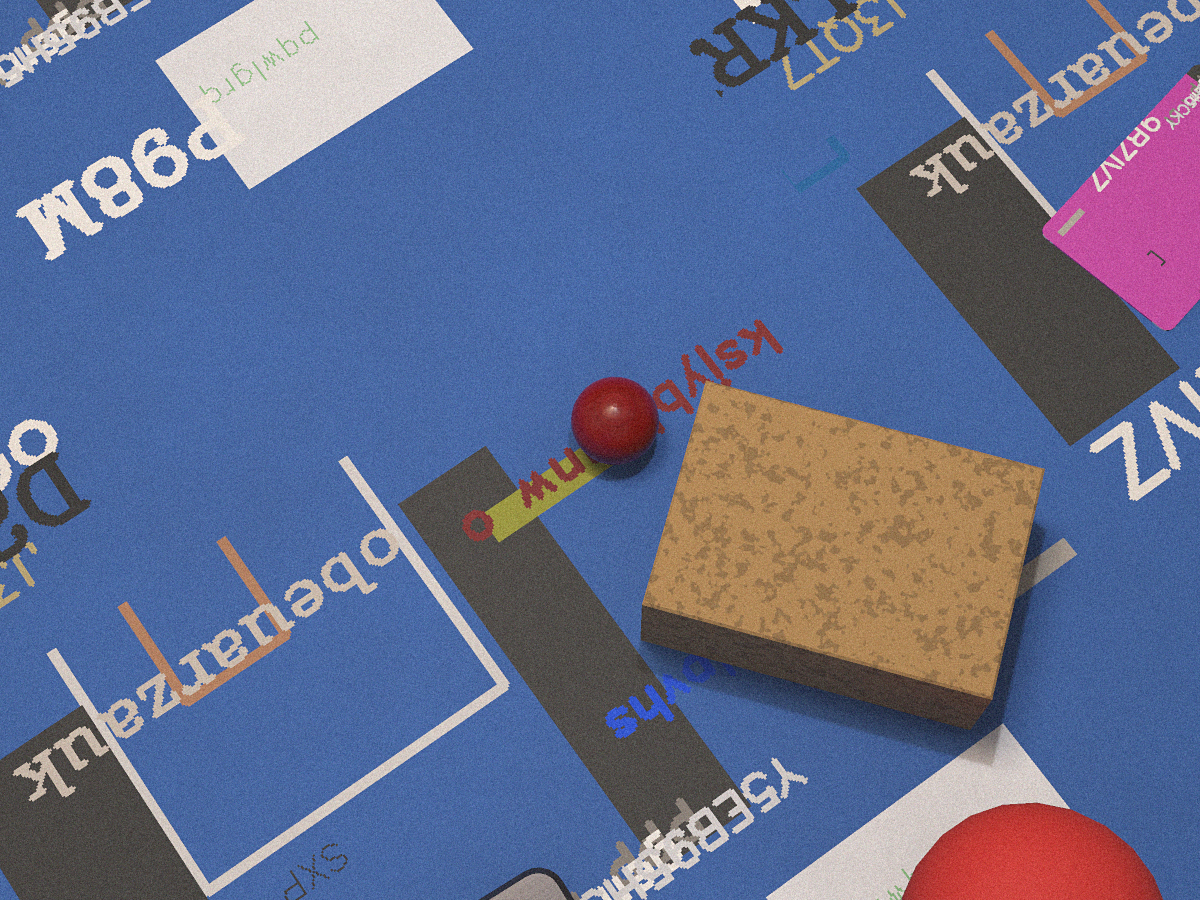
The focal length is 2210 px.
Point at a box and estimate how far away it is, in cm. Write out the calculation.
Pixel: (842, 555)
Edges: (669, 511), (1014, 601)
Apparent size = sqrt((1014 - 669)^2 + (601 - 511)^2) = 357 px
Real size: about 10.4 cm
Depth = focal length * real size / apparent size = 2210 * 10.4 / 357 = 64.4 cm
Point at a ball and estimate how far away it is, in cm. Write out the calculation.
Pixel: (615, 420)
Edges: (571, 421), (658, 421)
Apparent size = 658 - 571 = 87 px
Real size: about 2.7 cm
Depth = focal length * real size / apparent size = 2210 * 2.7 / 87 = 68.6 cm
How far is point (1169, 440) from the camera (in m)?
0.71
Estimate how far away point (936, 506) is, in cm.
65.6
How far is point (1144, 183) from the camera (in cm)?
73.8
